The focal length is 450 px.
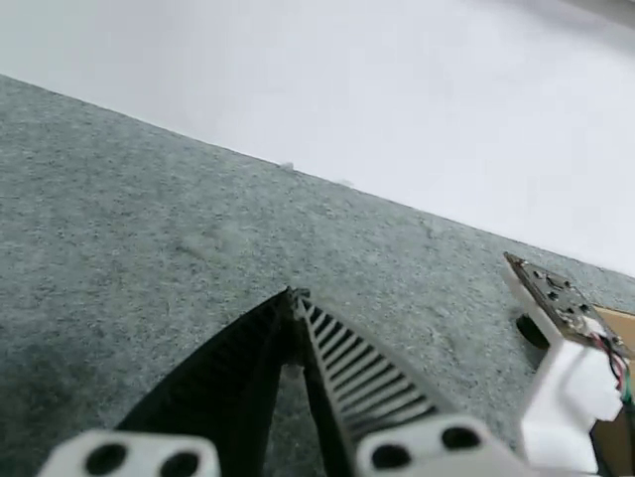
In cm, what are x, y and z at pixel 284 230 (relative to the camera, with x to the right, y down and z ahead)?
(-2.8, -0.7, 36.9)

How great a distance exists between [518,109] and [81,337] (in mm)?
394

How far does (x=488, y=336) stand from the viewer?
34.0 cm

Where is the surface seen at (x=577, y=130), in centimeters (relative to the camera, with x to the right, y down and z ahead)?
(24.4, -10.1, 42.0)

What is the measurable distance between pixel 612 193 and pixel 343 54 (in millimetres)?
303

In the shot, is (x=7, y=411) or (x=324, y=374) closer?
(x=324, y=374)

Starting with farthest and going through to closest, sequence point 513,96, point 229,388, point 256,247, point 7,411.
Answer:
1. point 513,96
2. point 256,247
3. point 7,411
4. point 229,388

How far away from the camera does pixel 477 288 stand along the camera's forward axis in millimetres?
388

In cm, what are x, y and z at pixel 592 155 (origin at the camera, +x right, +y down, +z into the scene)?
(26.5, -8.0, 43.2)

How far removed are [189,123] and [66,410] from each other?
30.6cm

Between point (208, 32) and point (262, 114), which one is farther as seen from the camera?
point (262, 114)

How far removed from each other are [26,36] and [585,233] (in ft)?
1.92

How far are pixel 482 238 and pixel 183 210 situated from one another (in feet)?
0.99

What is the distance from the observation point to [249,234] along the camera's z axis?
35.1 cm

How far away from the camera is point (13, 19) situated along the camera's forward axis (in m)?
0.40

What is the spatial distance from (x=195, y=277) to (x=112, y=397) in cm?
9.6

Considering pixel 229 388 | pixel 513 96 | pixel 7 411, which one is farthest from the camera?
pixel 513 96

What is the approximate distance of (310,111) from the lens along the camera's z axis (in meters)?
0.43

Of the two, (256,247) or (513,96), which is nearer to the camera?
(256,247)

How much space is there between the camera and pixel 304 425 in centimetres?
23.2

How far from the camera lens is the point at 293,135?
44.2cm

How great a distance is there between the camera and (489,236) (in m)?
0.48

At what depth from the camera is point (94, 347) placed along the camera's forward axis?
23.2cm
